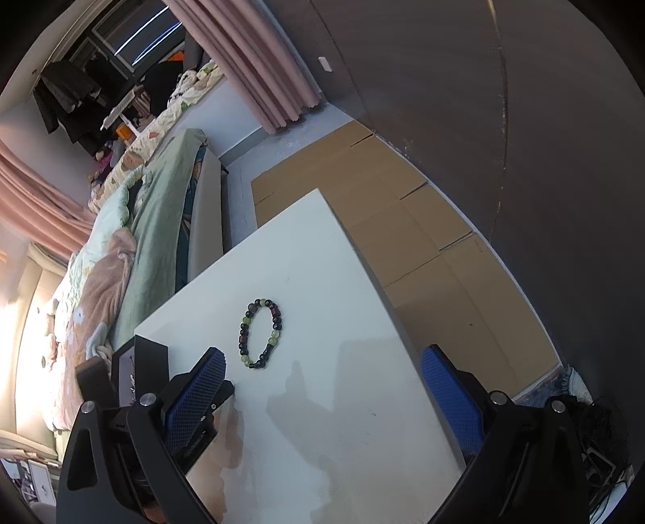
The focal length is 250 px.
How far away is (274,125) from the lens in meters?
1.363

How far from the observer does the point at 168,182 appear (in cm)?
78.5

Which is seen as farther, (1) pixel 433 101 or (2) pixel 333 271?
(1) pixel 433 101

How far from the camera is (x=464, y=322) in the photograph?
0.549 m

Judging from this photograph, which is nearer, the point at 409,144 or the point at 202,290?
the point at 202,290

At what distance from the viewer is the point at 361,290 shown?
0.704 feet

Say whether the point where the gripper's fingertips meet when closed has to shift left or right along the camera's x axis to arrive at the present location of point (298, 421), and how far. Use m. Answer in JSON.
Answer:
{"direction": "left", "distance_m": 0.022}

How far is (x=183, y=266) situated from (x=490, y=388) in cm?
91.5

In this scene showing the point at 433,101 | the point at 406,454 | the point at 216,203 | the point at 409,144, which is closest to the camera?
the point at 406,454

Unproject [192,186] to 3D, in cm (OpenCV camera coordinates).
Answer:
(-59.8, -41.5, 97.9)

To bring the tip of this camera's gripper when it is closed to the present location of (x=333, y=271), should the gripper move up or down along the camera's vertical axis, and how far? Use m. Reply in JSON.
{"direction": "up", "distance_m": 0.041}

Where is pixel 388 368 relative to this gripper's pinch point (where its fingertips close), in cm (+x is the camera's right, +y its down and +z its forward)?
(4.9, 3.4, 4.5)

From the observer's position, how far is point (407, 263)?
2.264ft

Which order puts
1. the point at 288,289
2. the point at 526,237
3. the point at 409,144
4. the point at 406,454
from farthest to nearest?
the point at 409,144 > the point at 526,237 > the point at 288,289 > the point at 406,454

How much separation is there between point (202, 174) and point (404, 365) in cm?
128.3

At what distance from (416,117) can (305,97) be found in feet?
3.456

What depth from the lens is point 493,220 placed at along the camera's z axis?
0.519 m

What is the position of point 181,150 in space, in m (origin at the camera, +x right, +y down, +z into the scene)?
(-0.707, -0.627, 0.981)

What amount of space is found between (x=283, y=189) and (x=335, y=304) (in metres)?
1.036

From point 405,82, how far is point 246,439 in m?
0.802

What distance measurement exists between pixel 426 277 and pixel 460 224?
211mm

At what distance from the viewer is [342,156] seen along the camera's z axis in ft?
3.450

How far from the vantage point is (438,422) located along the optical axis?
13.8cm

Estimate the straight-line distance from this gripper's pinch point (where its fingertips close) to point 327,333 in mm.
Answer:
85

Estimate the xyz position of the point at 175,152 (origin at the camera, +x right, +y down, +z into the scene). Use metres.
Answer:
(-0.721, -0.605, 0.953)

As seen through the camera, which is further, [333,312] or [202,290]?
[202,290]

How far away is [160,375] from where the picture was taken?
0.274 m
